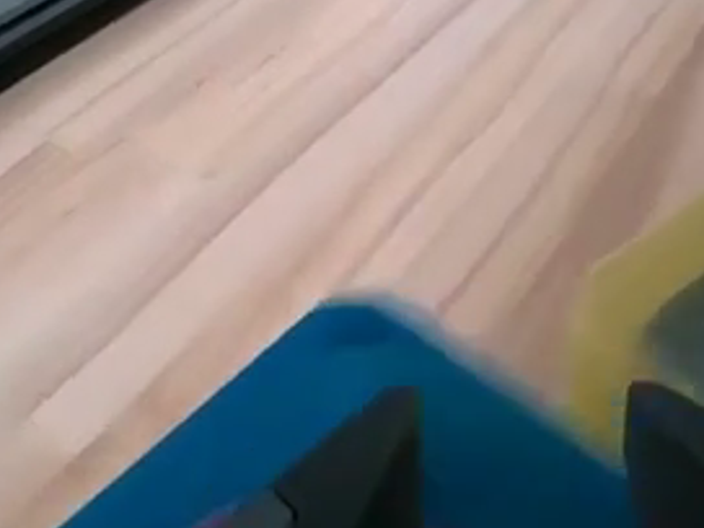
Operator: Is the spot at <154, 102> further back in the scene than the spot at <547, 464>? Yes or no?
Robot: Yes
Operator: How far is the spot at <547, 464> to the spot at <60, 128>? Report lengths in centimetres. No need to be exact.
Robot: 27 cm
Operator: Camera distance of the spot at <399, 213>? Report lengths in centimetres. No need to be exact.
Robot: 37 cm
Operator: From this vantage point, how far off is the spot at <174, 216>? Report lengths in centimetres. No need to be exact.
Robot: 36 cm
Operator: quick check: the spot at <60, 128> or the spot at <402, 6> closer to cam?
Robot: The spot at <60, 128>
